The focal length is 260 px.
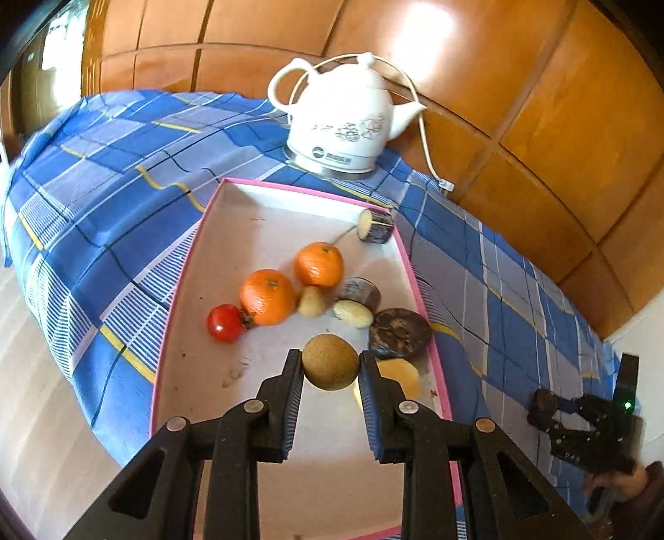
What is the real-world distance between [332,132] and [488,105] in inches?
12.80

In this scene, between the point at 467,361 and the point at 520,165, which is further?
the point at 520,165

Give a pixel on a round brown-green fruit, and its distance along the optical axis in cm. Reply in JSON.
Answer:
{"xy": [330, 361], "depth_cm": 10.2}

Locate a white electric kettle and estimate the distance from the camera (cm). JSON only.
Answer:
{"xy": [344, 124], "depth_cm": 30.0}

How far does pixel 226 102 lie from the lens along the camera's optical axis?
0.49 metres

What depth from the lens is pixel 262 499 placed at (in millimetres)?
101

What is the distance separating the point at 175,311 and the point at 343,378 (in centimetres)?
11.4

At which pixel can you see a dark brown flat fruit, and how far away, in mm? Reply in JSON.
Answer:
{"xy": [399, 333], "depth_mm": 180}

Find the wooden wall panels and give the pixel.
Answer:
(541, 124)

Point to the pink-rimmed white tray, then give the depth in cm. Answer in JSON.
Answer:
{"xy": [285, 191], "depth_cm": 25.7}

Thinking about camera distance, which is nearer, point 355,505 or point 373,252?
point 355,505

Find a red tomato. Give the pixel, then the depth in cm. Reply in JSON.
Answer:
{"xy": [225, 323], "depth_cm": 14.9}

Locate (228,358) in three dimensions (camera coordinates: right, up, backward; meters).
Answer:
(-0.070, -0.058, -0.155)

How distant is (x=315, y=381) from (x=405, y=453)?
53 mm

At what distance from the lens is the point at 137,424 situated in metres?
0.10

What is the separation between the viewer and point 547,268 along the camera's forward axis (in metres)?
0.48

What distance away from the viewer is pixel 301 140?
1.102 feet

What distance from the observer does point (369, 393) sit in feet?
0.28

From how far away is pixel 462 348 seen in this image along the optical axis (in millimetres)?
202

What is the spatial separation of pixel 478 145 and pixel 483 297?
31.7cm

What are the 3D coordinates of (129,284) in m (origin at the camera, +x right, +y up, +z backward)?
(-0.164, -0.008, -0.162)

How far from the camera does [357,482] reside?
4.86 inches

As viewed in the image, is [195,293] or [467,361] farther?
[467,361]
